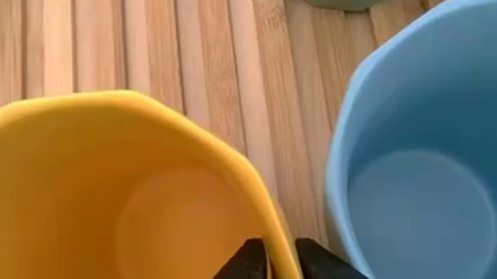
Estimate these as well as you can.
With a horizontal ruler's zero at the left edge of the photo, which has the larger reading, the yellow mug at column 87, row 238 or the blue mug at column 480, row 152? the blue mug
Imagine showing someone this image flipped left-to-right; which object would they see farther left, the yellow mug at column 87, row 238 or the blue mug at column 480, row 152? the blue mug
